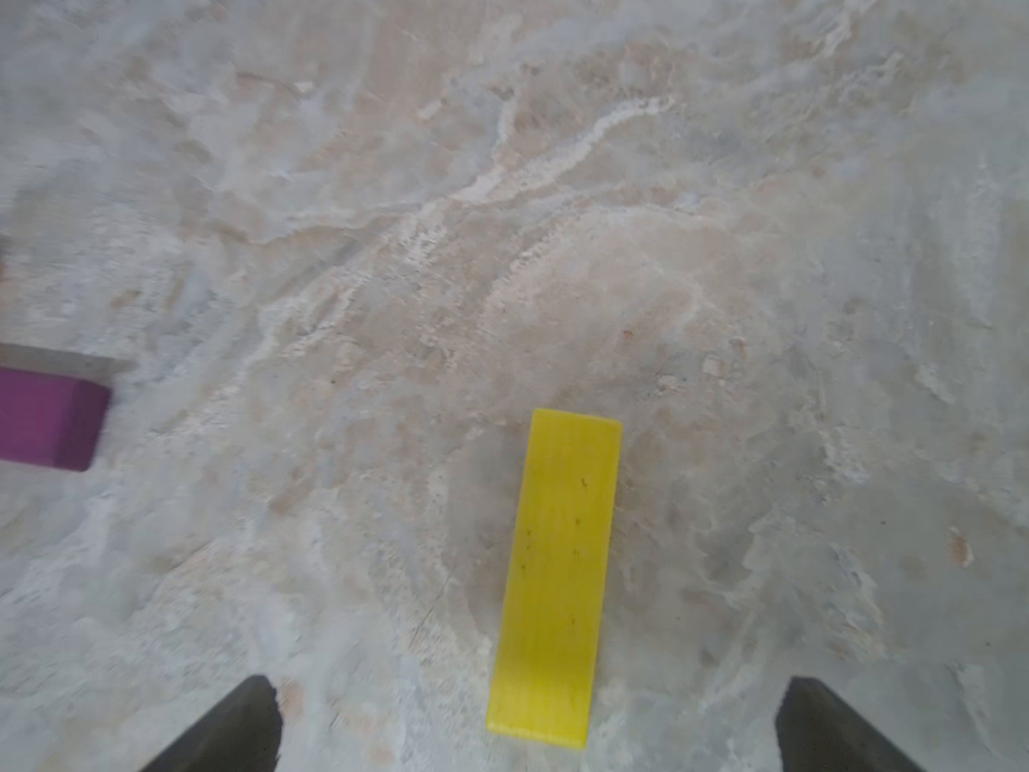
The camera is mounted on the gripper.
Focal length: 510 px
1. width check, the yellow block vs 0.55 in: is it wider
Yes
